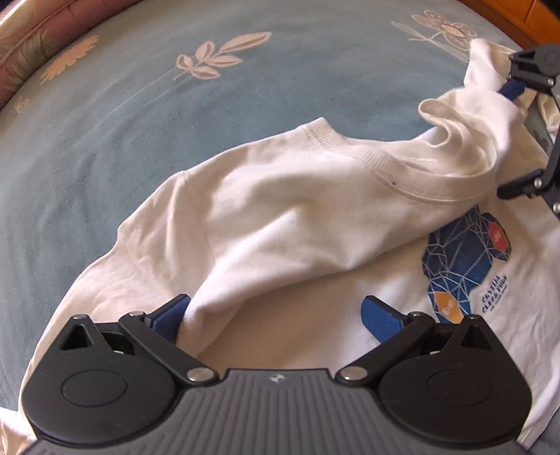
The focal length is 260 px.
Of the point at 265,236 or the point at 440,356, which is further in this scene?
the point at 265,236

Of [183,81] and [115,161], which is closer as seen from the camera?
[115,161]

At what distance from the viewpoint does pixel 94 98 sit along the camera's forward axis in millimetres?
230

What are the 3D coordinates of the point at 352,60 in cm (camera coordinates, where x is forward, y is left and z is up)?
(22.1, -8.0, 18.4)

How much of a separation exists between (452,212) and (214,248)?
15.6 cm

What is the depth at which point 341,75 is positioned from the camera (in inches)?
8.38

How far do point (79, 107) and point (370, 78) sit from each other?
0.342 metres

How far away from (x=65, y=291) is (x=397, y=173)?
0.860ft

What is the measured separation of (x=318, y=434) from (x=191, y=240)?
0.140 m

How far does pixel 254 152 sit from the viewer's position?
0.554 feet

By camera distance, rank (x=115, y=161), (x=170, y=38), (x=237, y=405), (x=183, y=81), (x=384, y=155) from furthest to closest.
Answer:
(x=170, y=38) → (x=183, y=81) → (x=115, y=161) → (x=384, y=155) → (x=237, y=405)

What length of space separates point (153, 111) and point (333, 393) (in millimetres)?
261

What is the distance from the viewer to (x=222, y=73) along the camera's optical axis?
22.0cm

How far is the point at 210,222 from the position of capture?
0.525 feet

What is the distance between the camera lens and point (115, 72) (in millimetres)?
243

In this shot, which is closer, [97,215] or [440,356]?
[440,356]

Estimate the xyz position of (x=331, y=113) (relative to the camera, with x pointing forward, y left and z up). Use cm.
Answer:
(19.8, -4.6, 10.2)

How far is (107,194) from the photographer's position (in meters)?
0.187

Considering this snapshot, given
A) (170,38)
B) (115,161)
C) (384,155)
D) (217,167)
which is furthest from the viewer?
(170,38)

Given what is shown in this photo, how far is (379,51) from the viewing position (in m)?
0.228

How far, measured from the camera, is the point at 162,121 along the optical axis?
0.676ft

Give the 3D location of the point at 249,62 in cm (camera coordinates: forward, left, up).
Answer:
(22.3, 2.9, 17.7)

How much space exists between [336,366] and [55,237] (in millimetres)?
253
